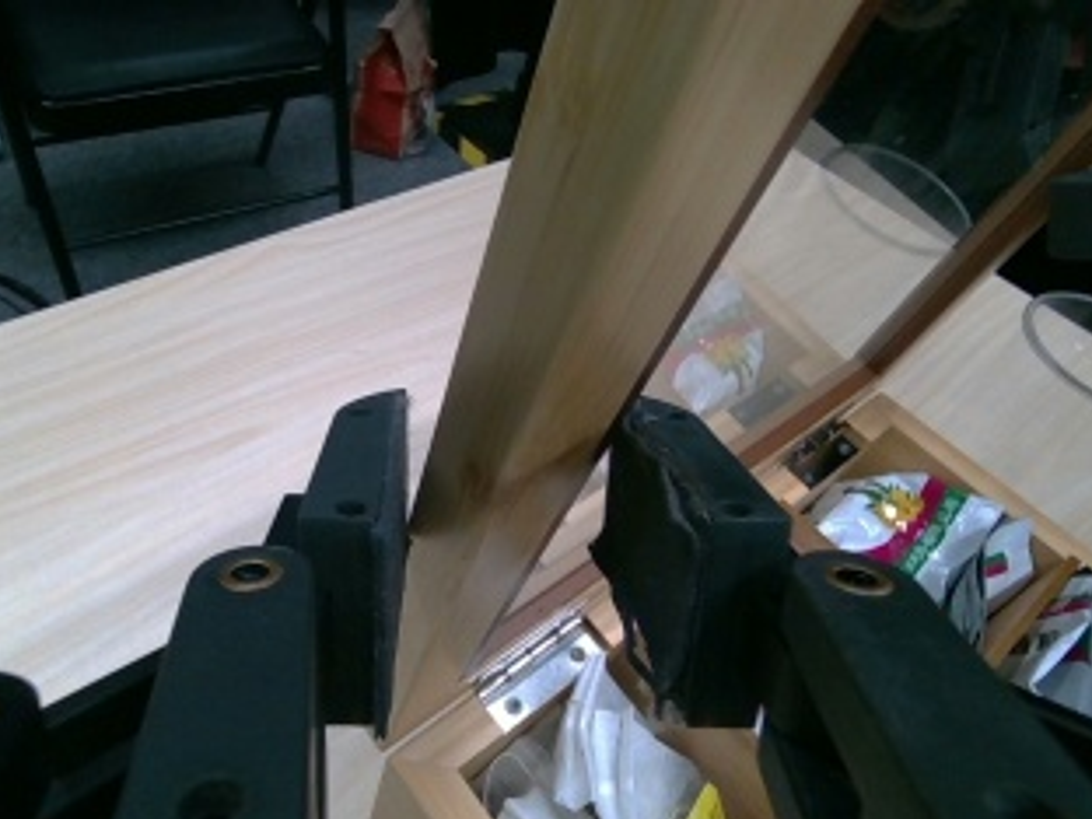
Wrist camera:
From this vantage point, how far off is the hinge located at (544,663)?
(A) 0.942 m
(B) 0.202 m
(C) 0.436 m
(B) 0.202 m
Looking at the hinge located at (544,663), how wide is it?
0.015 m.
